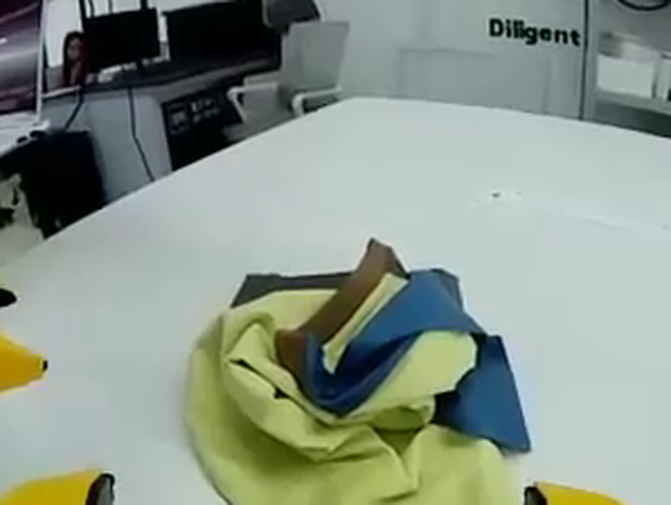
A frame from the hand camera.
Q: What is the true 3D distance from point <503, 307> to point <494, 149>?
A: 46 cm
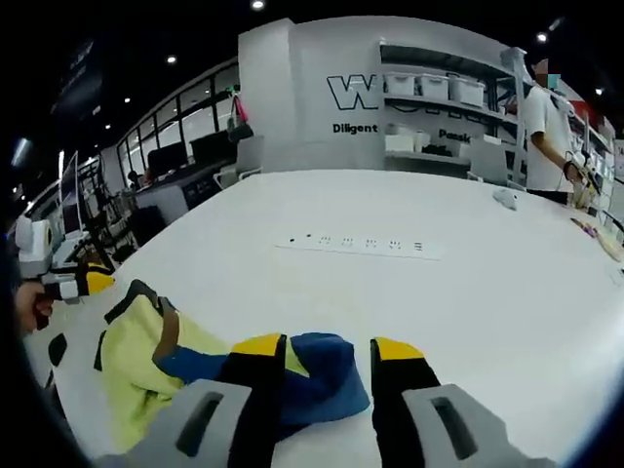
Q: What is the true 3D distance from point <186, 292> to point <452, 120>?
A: 280 cm
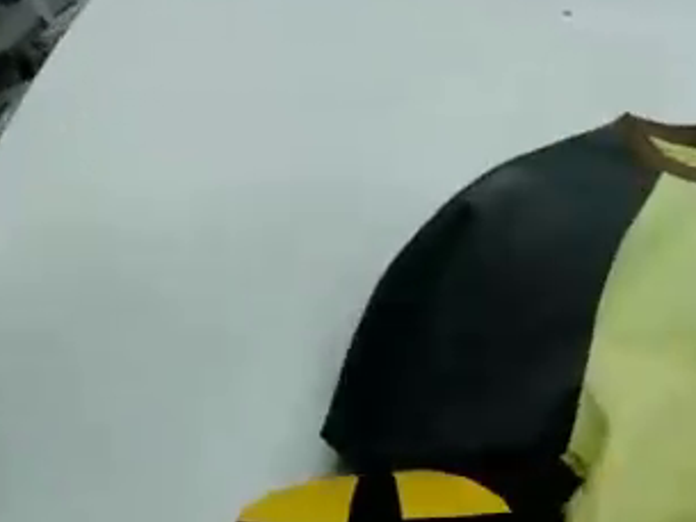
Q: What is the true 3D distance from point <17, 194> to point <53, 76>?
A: 15 cm
